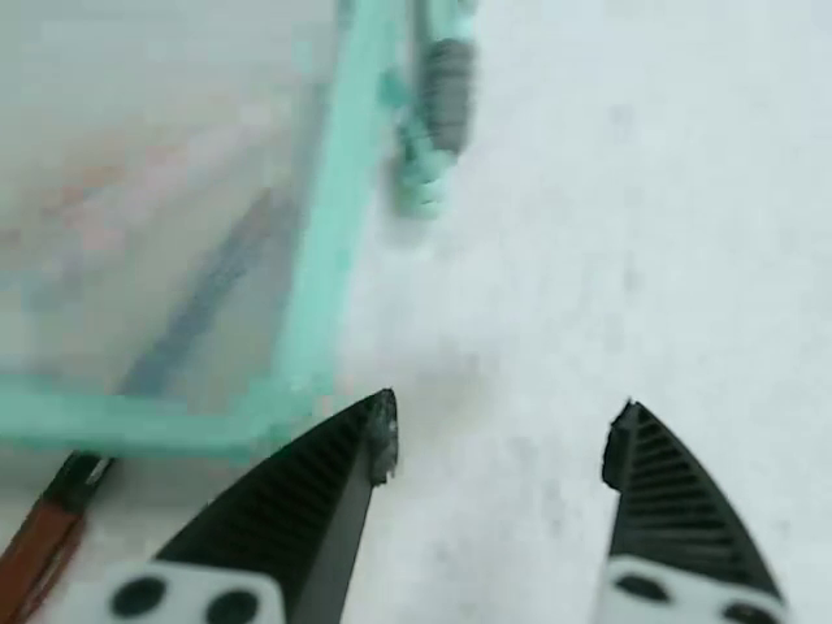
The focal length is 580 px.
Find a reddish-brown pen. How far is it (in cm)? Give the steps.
Pixel: (39, 553)
Opposite edges: (24, 520), (73, 552)
Apparent span = √((73 − 24)² + (552 − 520)²) = 59 px
Physical span ≈ 1.6 cm
Distance = focal length × physical span / apparent span = 580 × 1.6 / 59 = 15.7 cm
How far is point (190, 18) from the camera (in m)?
0.198
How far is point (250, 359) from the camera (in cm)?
18.1
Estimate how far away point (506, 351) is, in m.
0.179
